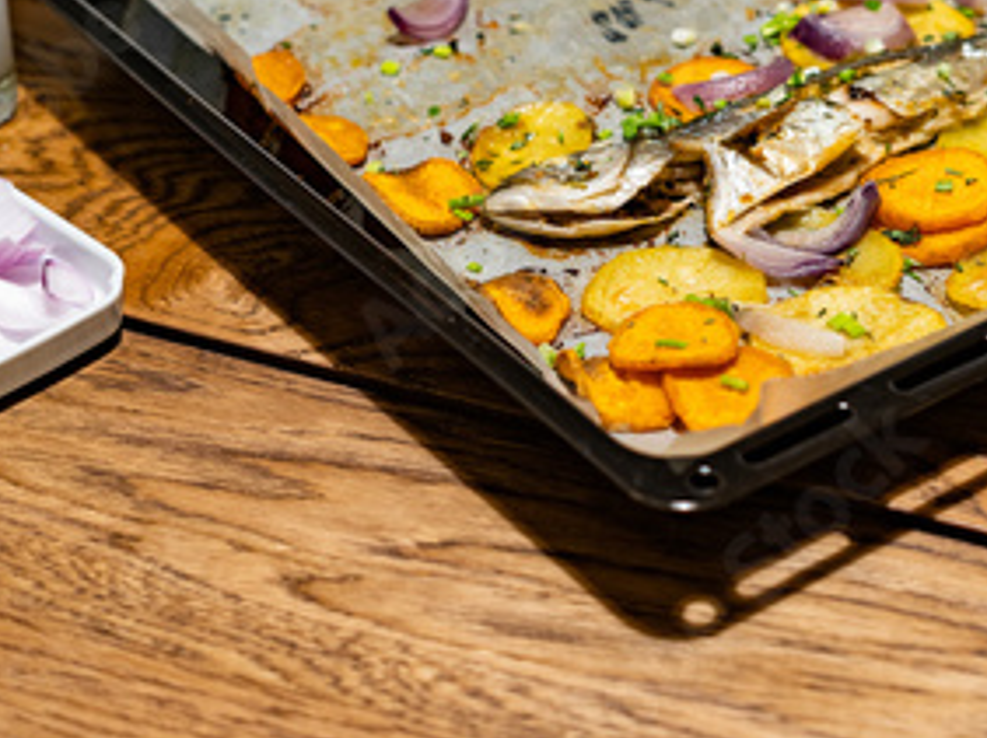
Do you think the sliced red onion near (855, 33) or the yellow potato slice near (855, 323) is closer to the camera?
The yellow potato slice is nearer the lens.

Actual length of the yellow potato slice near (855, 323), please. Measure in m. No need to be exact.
I'd guess 0.07 m.

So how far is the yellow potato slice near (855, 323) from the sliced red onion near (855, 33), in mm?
Looks like 204 mm.

